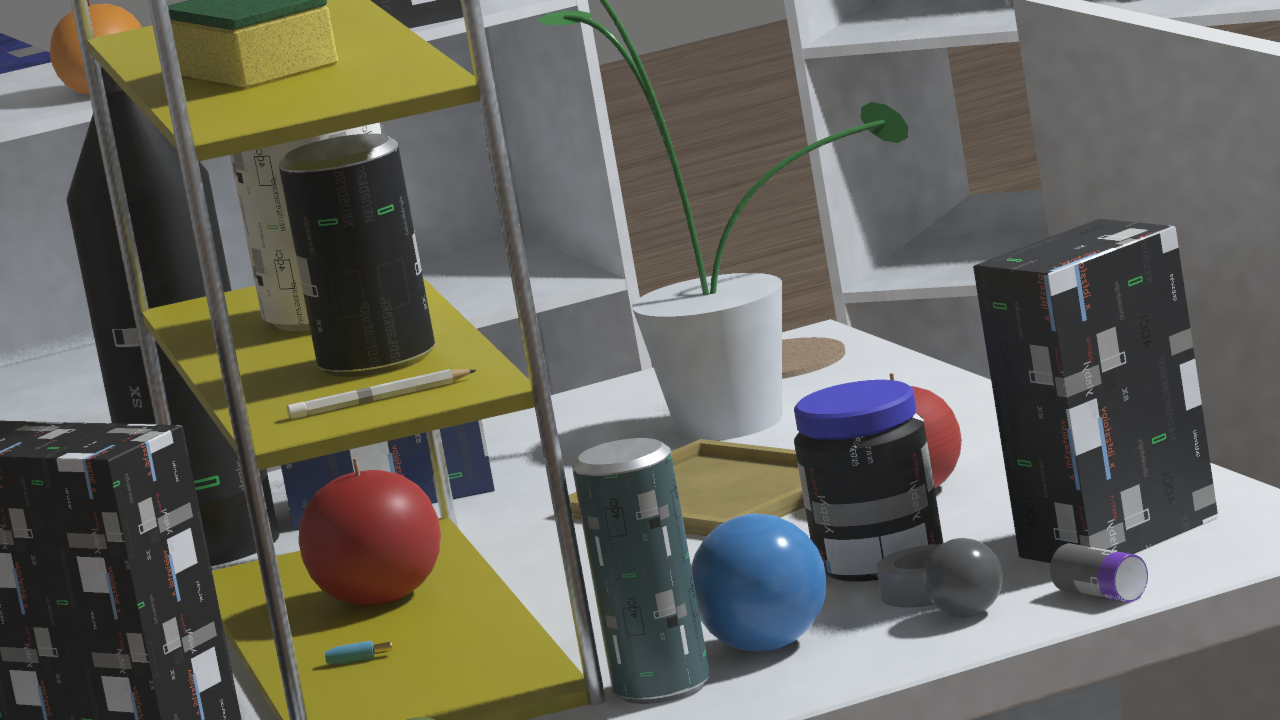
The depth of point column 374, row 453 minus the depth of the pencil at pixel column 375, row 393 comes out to 0.43 meters.
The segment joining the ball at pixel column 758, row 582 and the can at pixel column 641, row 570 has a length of 0.07 meters.
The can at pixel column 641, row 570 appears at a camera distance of 2.63 meters.
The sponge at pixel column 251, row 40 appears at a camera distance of 2.69 meters.
